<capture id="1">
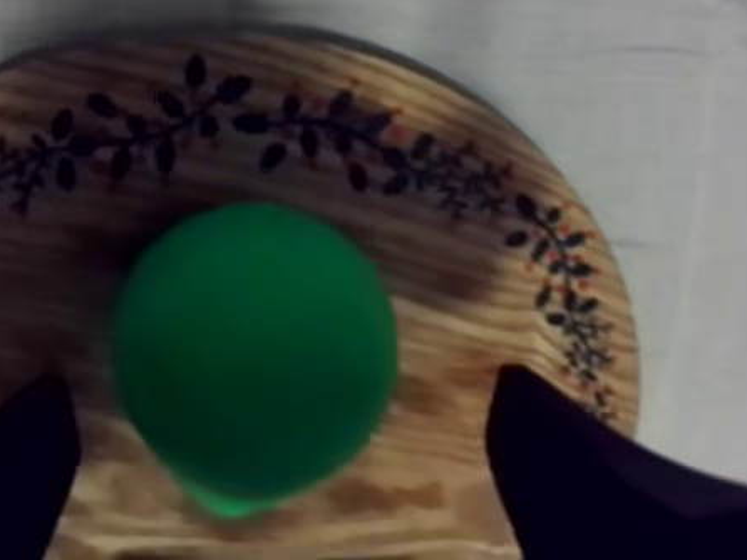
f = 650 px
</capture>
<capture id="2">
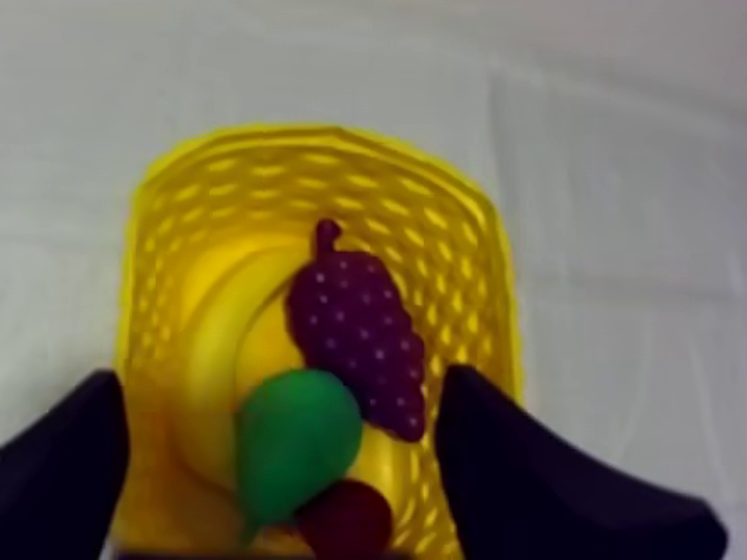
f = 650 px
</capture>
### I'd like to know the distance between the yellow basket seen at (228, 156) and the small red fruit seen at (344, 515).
~181 millimetres

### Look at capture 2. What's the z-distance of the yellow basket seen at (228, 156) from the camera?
~301 millimetres

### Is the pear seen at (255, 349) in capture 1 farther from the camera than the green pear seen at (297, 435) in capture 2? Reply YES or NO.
NO

